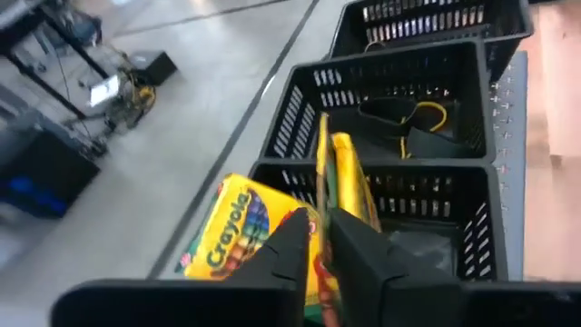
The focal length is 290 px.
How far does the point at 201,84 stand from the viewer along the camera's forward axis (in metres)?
2.517

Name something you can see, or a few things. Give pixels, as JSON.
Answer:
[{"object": "crayon box", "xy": [340, 196]}]

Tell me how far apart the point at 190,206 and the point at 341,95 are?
1.556 metres

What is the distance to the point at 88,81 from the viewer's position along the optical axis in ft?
10.940

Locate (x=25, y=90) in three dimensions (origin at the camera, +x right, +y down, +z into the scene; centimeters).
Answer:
(-262.2, -75.1, 285.7)

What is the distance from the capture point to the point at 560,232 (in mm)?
290

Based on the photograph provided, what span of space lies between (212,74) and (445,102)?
8.349ft

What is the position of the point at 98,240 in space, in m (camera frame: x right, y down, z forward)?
(-1.203, 0.454, 1.801)

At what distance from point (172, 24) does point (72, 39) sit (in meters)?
1.423

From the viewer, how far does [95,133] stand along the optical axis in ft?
8.786

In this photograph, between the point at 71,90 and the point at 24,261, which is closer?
the point at 24,261

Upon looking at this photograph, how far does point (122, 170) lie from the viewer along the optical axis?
85.87 inches

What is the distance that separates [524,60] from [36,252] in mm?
2645

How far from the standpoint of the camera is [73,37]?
2596 millimetres

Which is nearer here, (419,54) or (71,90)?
(419,54)

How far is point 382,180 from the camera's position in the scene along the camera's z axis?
0.210 metres

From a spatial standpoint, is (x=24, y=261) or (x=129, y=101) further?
(x=129, y=101)

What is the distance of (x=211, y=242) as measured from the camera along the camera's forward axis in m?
0.160
